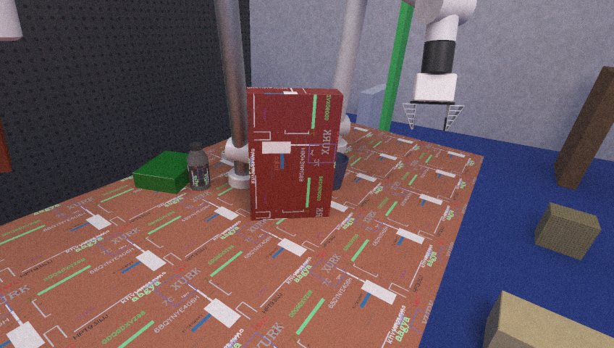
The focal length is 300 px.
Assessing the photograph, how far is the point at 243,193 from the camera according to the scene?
811mm

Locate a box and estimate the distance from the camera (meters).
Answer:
[163,173], 0.789 meters

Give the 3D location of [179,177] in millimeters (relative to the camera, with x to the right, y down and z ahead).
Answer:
(-331, 10, 793)

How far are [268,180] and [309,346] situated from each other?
0.334 metres

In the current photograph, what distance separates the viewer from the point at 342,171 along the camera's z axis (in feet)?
2.706

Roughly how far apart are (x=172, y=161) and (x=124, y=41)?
540 millimetres

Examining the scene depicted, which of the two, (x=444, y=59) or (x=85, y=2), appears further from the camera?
(x=85, y=2)

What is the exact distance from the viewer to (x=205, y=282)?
54.8cm

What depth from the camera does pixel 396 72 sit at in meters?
1.977

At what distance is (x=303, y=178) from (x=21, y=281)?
1.764ft

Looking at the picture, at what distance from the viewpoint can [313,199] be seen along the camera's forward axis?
0.711 metres

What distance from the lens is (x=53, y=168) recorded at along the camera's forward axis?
1.000 metres

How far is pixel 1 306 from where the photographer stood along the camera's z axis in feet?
1.582

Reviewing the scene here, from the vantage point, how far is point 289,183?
2.230ft

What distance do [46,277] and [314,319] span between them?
476 mm

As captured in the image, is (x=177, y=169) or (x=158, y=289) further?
(x=177, y=169)

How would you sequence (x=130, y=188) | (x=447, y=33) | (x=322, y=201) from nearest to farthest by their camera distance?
(x=447, y=33) → (x=322, y=201) → (x=130, y=188)

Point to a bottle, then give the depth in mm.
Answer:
(198, 167), 777 mm

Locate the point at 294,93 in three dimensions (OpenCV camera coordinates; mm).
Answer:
(-25, -157, 590)
